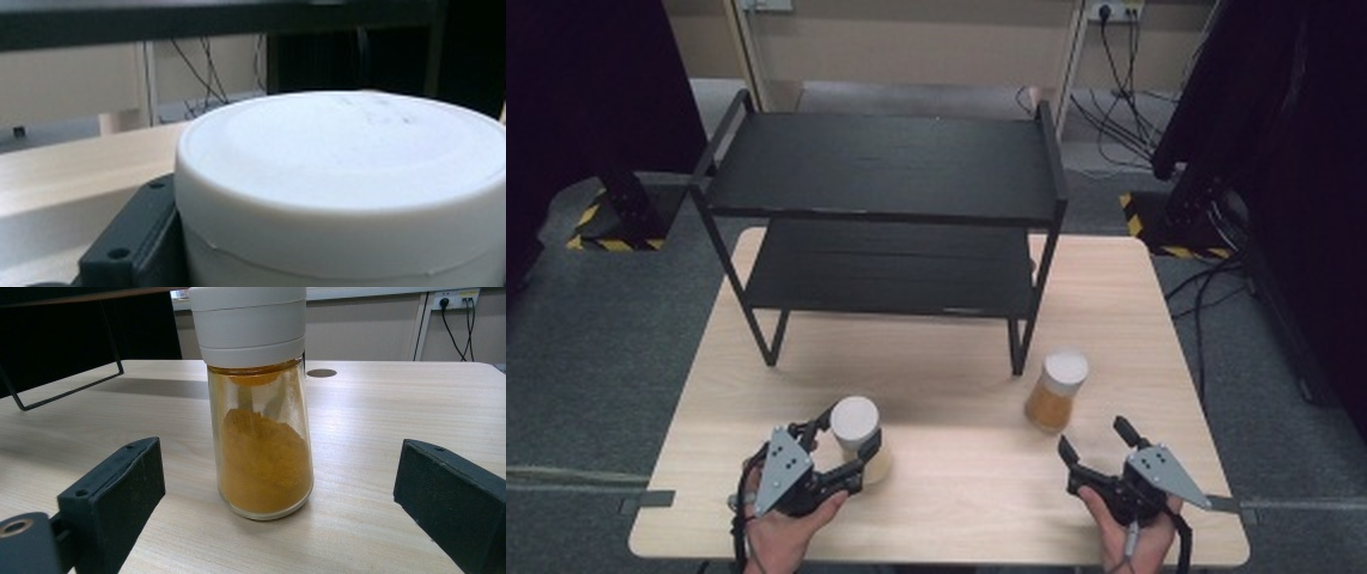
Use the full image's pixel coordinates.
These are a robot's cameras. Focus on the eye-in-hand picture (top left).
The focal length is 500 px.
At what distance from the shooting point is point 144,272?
0.232 ft

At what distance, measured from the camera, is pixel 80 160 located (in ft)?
1.484

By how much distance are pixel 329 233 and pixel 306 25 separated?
0.184m

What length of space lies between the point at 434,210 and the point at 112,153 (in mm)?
435

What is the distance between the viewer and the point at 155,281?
0.076 m

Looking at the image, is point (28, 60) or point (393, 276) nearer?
point (393, 276)

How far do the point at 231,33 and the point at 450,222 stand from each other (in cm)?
16.6

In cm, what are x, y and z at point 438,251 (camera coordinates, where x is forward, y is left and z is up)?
(6.3, -2.5, -1.4)

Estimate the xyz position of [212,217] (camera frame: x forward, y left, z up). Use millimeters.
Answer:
(70, 5, -10)

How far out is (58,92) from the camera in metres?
1.453

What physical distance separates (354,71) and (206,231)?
1249 mm

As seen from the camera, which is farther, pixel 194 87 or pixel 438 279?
pixel 194 87

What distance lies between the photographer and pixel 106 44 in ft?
0.622

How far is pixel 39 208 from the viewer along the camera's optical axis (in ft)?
1.183

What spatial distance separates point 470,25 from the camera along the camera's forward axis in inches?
43.47

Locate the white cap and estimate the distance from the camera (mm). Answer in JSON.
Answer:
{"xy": [352, 226], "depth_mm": 60}

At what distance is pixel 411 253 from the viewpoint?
2.43 inches

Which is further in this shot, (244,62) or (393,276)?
(244,62)
